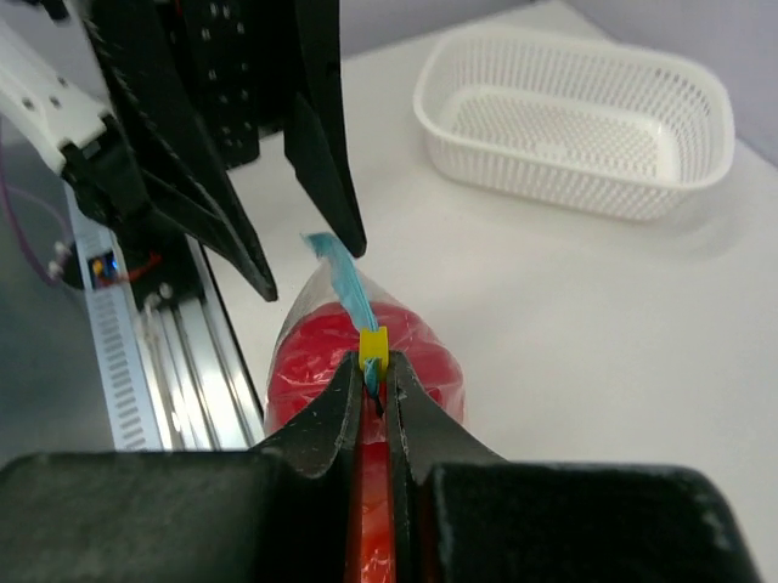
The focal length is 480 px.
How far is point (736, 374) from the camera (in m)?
0.465
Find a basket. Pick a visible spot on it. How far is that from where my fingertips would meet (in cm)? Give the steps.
Where the fingertips would meet: pixel (376, 360), depth ≈ 14.9 cm
Basket: pixel (614, 130), depth ≈ 64.3 cm
Ahead = object depth - fingertip depth = 64.3 - 14.9 = 49.4 cm
Right of the fingertips ≈ 31.1 cm
Down from the fingertips ≈ -24.5 cm
Straight-line distance = sqrt(ahead^2 + right^2 + down^2) = sqrt(49.4^2 + 31.1^2 + (-24.5)^2) = 63.3 cm
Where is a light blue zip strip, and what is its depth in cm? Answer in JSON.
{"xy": [358, 309], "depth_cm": 16.3}
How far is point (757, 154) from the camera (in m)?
0.628
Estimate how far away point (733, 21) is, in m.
0.612
